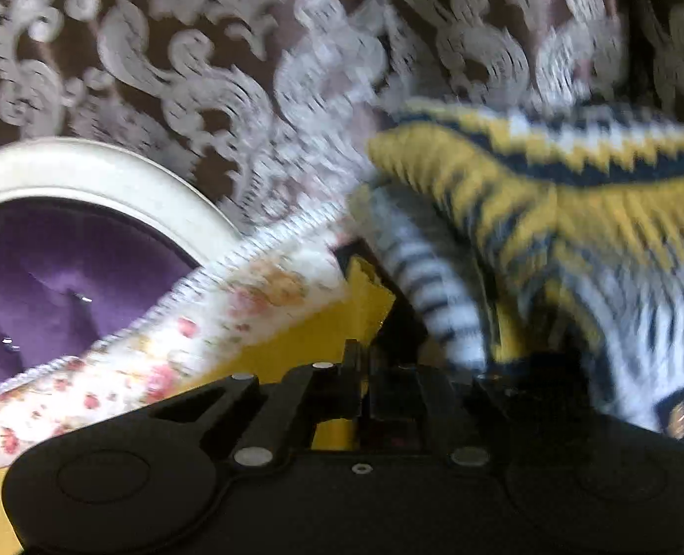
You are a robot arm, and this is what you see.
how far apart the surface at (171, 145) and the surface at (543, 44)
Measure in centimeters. 28.4 centimeters
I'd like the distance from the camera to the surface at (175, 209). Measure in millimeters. 260 millimeters
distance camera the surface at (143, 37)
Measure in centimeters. 18.4 centimeters
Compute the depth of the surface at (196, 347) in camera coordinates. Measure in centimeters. 21.1 centimeters
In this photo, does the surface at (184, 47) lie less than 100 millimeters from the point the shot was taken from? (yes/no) No
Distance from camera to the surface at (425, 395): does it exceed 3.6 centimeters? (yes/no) Yes
